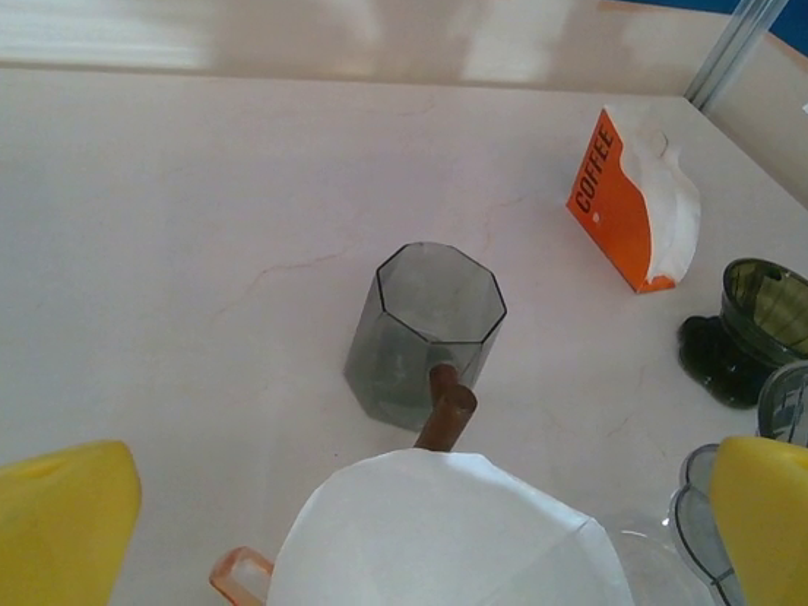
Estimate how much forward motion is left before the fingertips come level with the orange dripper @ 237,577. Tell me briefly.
It's 9.0 centimeters.
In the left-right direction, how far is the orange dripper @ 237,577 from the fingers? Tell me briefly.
7.8 centimeters left, roughly.
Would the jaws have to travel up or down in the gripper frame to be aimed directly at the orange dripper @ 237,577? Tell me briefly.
Shift down.
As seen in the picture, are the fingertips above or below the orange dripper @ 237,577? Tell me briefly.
The fingertips appear above the orange dripper @ 237,577 in the picture.
